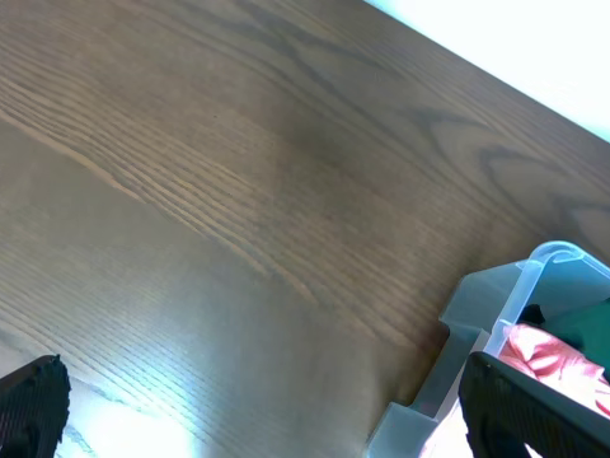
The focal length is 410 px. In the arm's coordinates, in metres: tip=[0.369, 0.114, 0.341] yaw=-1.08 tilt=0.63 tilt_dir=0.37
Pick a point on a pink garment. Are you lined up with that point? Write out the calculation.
Pink garment: pixel (536, 354)
Going straight down, the gripper lands at: (221, 316)
Gap right in the image: about 0.258 m
Gap up in the image: about -0.023 m
Image right, in the arm's axes = (cos(yaw), sin(yaw)) = (cos(-1.08), sin(-1.08)) = (0.471, -0.882)
Image up, in the arm's axes = (-sin(yaw), cos(yaw)) = (0.882, 0.471)
Move = gap right * image right + gap up * image up = 0.258 * (0.471, -0.882) + (-0.023) * (0.882, 0.471) = (0.101, -0.238) m
Goal = tip + move = (0.369, 0.114) + (0.101, -0.238) = (0.470, -0.124) m
Distance to move = sqrt(0.101^2 + (-0.238)^2) = 0.259 m
Lined up (within 0.02 m)? 0.259 >= 0.02, so no
